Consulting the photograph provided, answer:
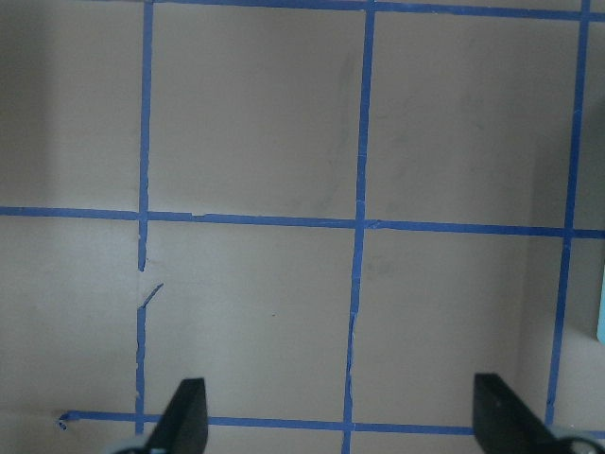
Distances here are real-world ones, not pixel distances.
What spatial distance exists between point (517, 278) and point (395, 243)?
5.81 inches

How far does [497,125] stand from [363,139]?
15.1 centimetres

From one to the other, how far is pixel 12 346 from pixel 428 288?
0.49m

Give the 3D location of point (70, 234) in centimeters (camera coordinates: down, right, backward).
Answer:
(1.2, -27.2, -49.9)

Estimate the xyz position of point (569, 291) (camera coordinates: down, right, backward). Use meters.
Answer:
(0.079, 0.303, -0.505)

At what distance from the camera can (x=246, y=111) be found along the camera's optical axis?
48.8 centimetres

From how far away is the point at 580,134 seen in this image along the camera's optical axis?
49.0 cm

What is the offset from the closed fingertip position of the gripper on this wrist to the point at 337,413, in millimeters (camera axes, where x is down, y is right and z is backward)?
(165, 24, -358)

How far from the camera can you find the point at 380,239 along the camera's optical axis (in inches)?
19.70

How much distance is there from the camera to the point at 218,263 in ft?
1.65

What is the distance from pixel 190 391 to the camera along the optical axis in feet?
0.44

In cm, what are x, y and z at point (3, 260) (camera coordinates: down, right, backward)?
(4.2, -35.2, -50.1)

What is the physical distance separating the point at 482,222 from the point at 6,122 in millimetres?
550

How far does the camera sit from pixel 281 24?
480mm

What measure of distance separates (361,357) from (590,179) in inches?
13.06

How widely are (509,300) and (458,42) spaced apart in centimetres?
29.8

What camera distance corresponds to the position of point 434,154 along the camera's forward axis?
1.615ft

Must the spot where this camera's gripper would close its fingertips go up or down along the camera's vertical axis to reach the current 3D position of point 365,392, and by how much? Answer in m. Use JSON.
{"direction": "down", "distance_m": 0.138}

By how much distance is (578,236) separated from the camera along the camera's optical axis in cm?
50.0

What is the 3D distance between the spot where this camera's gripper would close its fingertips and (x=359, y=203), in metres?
0.35

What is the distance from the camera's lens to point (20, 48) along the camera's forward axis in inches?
18.94

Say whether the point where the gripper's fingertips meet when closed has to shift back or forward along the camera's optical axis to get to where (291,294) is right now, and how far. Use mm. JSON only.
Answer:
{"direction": "forward", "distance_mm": 346}
